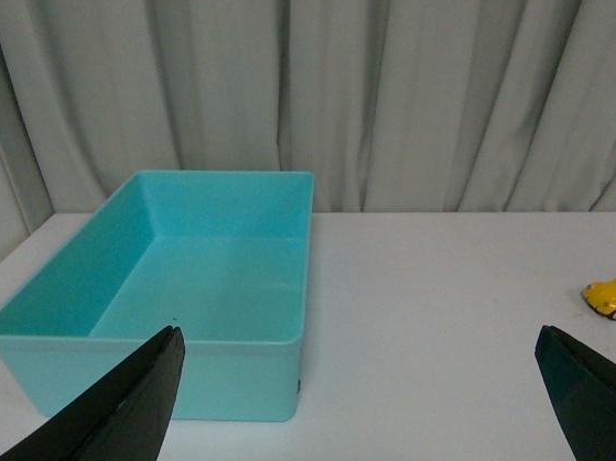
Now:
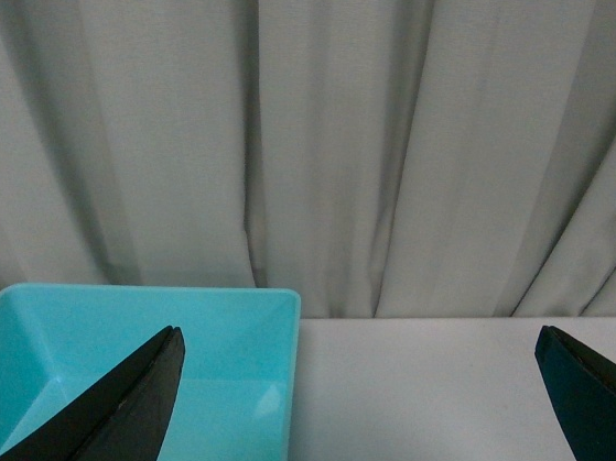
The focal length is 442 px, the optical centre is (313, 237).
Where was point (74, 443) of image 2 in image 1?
on the gripper
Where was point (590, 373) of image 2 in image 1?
on the gripper
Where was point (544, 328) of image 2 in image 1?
on the gripper
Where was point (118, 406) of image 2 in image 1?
on the gripper
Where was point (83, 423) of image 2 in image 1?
on the gripper
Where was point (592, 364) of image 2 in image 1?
on the gripper
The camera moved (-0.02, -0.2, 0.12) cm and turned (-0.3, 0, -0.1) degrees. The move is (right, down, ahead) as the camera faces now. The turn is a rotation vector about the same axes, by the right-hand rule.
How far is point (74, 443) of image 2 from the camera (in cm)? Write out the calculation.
Same point in image 1: it moves with the camera, so can't triangulate
Depth by eye: about 6.4 cm
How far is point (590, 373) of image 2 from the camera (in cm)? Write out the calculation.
Same point in image 1: it moves with the camera, so can't triangulate
Depth by eye: about 8.3 cm
